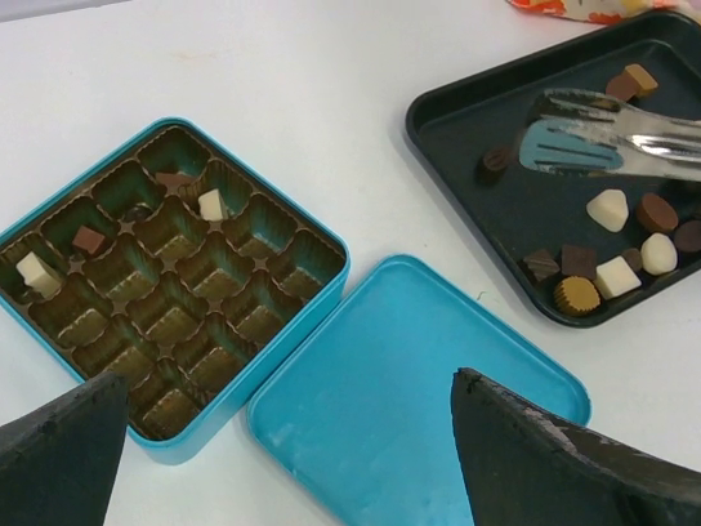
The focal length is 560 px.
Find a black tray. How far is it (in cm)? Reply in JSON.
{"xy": [465, 119], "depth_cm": 50.1}
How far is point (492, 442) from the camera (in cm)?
11.6
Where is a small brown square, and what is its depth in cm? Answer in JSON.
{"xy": [90, 239], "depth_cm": 37.9}
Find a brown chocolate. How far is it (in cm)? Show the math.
Position in the image: (656, 215)
Edge pixels: (641, 200), (671, 230)
Span in pixels = √((671 - 641)² + (230 - 200)²) = 42 px
True span ≈ 3.4 cm
Distance from the camera = focal length × true span / span in pixels = 560 × 3.4 / 42 = 45.3 cm
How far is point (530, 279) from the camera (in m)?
0.43
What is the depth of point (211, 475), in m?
0.36
